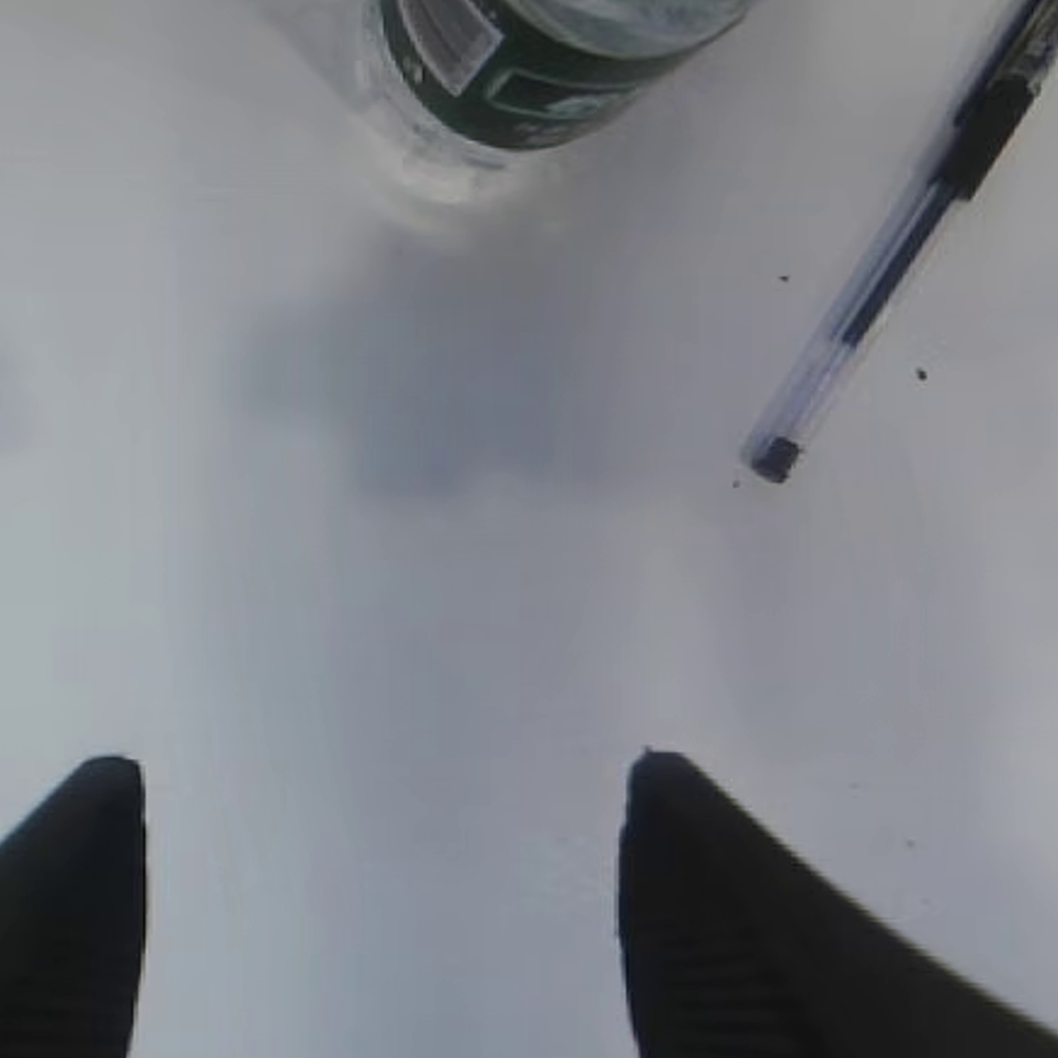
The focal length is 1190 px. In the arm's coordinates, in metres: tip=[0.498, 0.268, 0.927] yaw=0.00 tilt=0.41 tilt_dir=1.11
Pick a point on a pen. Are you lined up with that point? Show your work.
Pen: pixel (998, 103)
Spot straight below the gripper: (250, 663)
Offset right in the picture ~ 0.179 m
Offset up in the picture ~ 0.134 m
Picture right, in the arm's axes = (cos(yaw), sin(yaw)) = (cos(0.00), sin(0.00)) = (1.000, 0.000)
Picture up, in the arm's axes = (-sin(yaw), cos(yaw)) = (0.000, 1.000)
Move = offset right * picture right + offset up * picture up = 0.179 * (1.000, 0.000) + 0.134 * (0.000, 1.000) = (0.179, 0.134) m
New position = tip + move = (0.498, 0.268) + (0.179, 0.134) = (0.677, 0.402) m
Distance to move = sqrt(0.179**2 + 0.134**2) = 0.224 m
Lined up (within 0.02 m)? 0.224 >= 0.02, so no
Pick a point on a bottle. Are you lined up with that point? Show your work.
Bottle: pixel (486, 74)
Spot straight below the gripper: (250, 663)
Offset right in the picture ~ 0.036 m
Offset up in the picture ~ 0.112 m
Picture right, in the arm's axes = (cos(yaw), sin(yaw)) = (cos(0.00), sin(0.00)) = (1.000, 0.000)
Picture up, in the arm's axes = (-sin(yaw), cos(yaw)) = (0.000, 1.000)
Move = offset right * picture right + offset up * picture up = 0.036 * (1.000, 0.000) + 0.112 * (0.000, 1.000) = (0.036, 0.112) m
New position = tip + move = (0.498, 0.268) + (0.036, 0.112) = (0.534, 0.380) m
Distance to move = sqrt(0.036**2 + 0.112**2) = 0.118 m
Lined up (within 0.02 m)? 0.118 >= 0.02, so no
